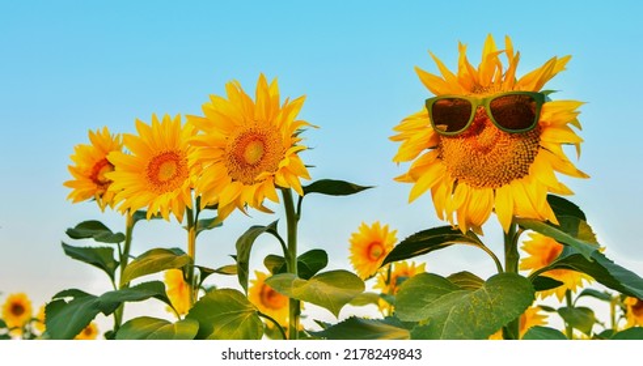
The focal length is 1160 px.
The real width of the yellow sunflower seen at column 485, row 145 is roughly 0.25 meters.
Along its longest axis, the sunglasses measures 0.14 meters.
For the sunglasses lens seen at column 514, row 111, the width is 0.06 meters.
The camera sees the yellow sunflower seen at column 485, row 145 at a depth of 1.44 meters.
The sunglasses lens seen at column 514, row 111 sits 1.41 meters from the camera.
